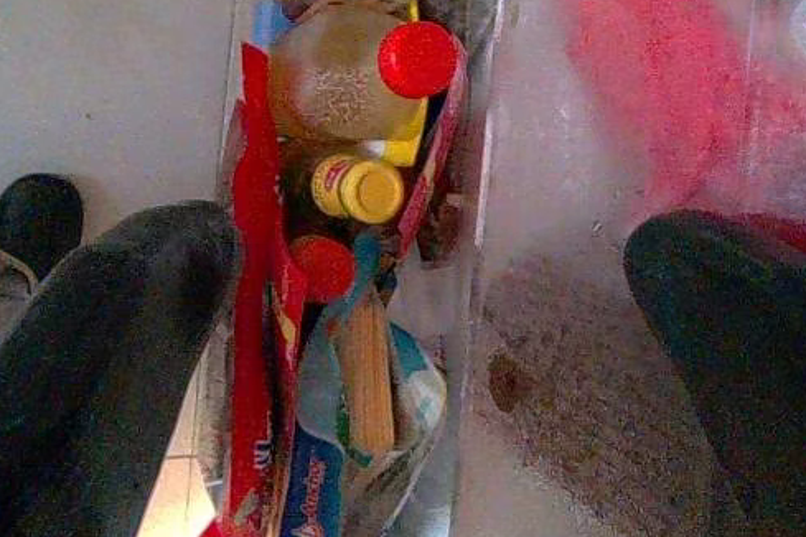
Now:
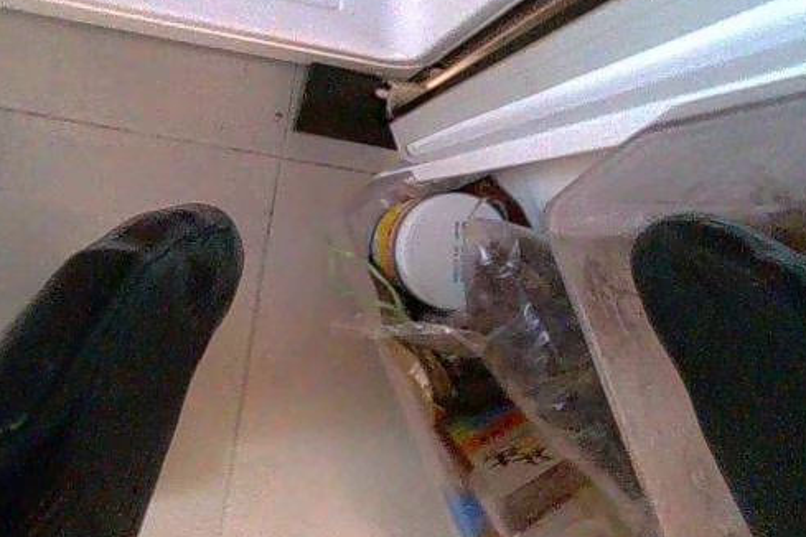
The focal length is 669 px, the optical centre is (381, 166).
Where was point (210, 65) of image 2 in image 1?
out of view
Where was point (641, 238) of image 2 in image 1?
on the gripper
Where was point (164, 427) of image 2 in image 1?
on the gripper
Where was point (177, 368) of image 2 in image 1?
on the gripper
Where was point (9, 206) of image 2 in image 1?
out of view
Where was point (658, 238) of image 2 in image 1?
on the gripper
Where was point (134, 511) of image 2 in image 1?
on the gripper
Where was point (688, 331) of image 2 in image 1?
on the gripper
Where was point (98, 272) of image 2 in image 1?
on the gripper
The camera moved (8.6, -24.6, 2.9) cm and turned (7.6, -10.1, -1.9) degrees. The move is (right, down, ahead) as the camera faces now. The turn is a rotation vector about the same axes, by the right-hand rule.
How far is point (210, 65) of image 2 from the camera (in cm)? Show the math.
In image 1: out of view, so can't triangulate
Estimated depth ≈ 62.0 cm
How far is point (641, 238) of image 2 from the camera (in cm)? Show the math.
In image 1: it moves with the camera, so can't triangulate
Estimated depth ≈ 10.5 cm
